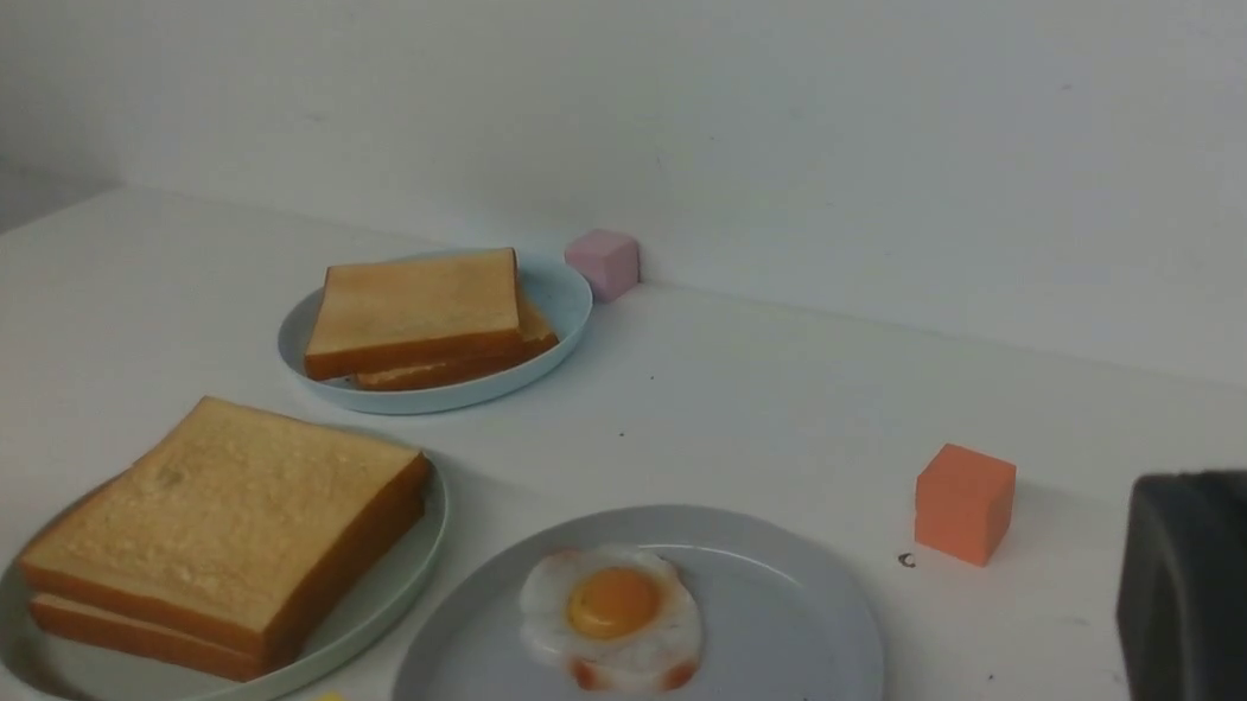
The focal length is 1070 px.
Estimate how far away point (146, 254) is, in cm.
82.2
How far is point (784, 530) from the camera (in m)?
0.491
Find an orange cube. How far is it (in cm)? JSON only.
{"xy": [964, 504], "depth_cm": 47.9}
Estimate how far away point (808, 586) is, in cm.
46.9
